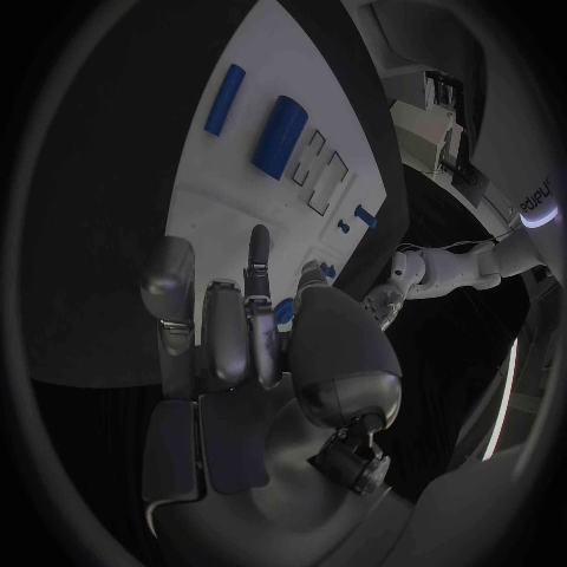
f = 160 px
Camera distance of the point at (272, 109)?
About 121 millimetres.
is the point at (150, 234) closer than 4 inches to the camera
No.
